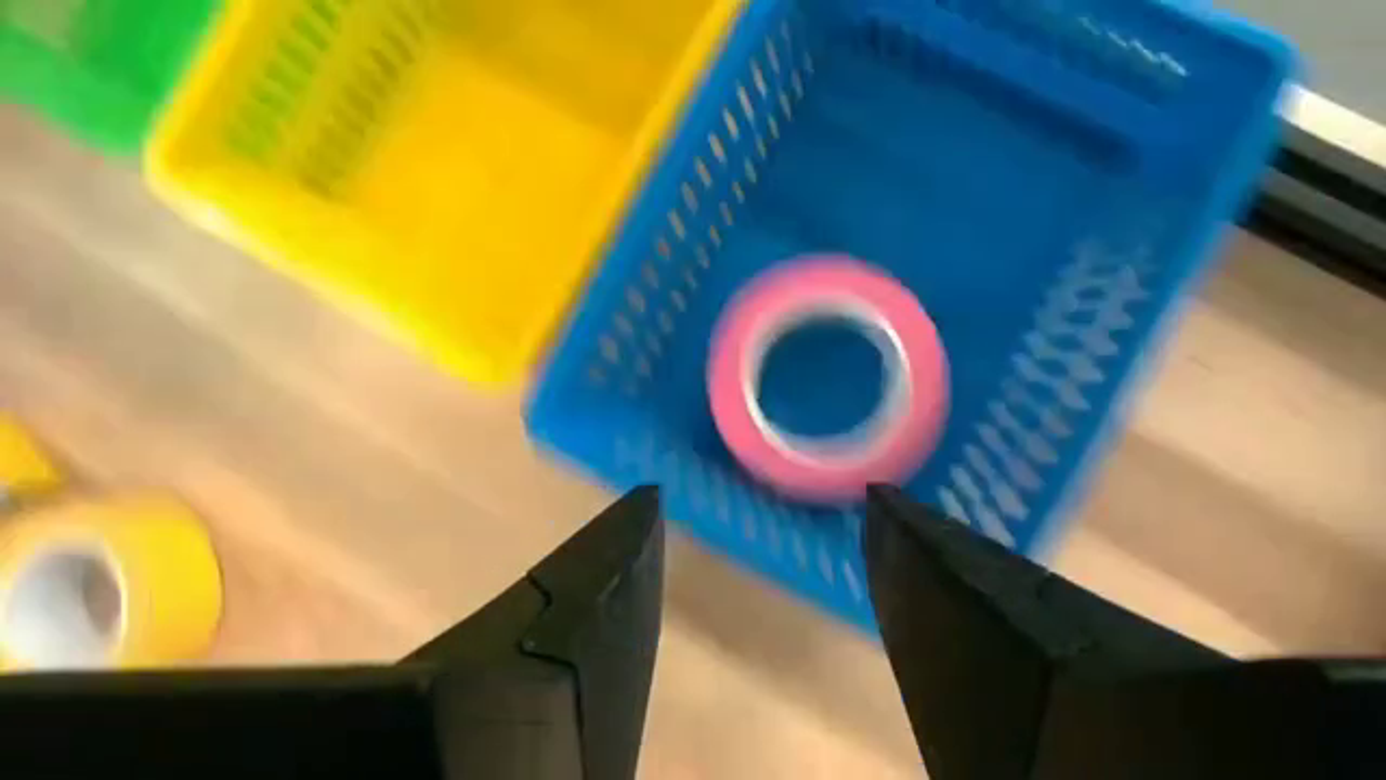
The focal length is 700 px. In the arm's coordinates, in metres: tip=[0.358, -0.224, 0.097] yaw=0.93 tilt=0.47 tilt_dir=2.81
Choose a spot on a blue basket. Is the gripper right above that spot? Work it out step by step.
Blue basket: pixel (1003, 144)
Going straight down, the gripper lands at: (790, 485)
Error right in the picture ≈ 0.061 m
Error up in the picture ≈ 0.098 m
Picture right, in the arm's axes = (cos(yaw), sin(yaw)) = (cos(0.93), sin(0.93)) = (0.598, 0.802)
Picture up, in the arm's axes = (-sin(yaw), cos(yaw)) = (-0.802, 0.598)
Move = error right × picture right + error up × picture up = 0.061 × (0.598, 0.802) + 0.098 × (-0.802, 0.598) = (-0.042, 0.108) m
New position = tip + move = (0.358, -0.224) + (-0.042, 0.108) = (0.316, -0.116) m
Length of the move = √((-0.042)² + 0.108²) = 0.116 m
Lined up (within 0.02 m)? 0.116 ≥ 0.02, so no
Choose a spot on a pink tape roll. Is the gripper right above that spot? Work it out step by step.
Pink tape roll: pixel (819, 469)
Going straight down, the gripper lands at: (790, 485)
Error right in the picture ≈ 0.006 m
Error up in the picture ≈ 0.005 m
Picture right, in the arm's axes = (cos(yaw), sin(yaw)) = (cos(0.93), sin(0.93)) = (0.598, 0.802)
Picture up, in the arm's axes = (-sin(yaw), cos(yaw)) = (-0.802, 0.598)
Move = error right × picture right + error up × picture up = 0.006 × (0.598, 0.802) + 0.005 × (-0.802, 0.598) = (0.000, 0.008) m
New position = tip + move = (0.358, -0.224) + (0.000, 0.008) = (0.358, -0.216) m
Length of the move = √(0.000² + 0.008²) = 0.008 m
Lined up (within 0.02 m)? 0.008 < 0.02, so yes
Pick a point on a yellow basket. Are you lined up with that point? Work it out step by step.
Yellow basket: pixel (406, 141)
Going straight down, the gripper lands at: (790, 485)
Error right in the picture ≈ -0.122 m
Error up in the picture ≈ 0.107 m
Picture right, in the arm's axes = (cos(yaw), sin(yaw)) = (cos(0.93), sin(0.93)) = (0.598, 0.802)
Picture up, in the arm's axes = (-sin(yaw), cos(yaw)) = (-0.802, 0.598)
Move = error right × picture right + error up × picture up = -0.122 × (0.598, 0.802) + 0.107 × (-0.802, 0.598) = (-0.159, -0.034) m
New position = tip + move = (0.358, -0.224) + (-0.159, -0.034) = (0.199, -0.258) m
Length of the move = √((-0.159)² + (-0.034)²) = 0.163 m
Lined up (within 0.02 m)? 0.163 ≥ 0.02, so no
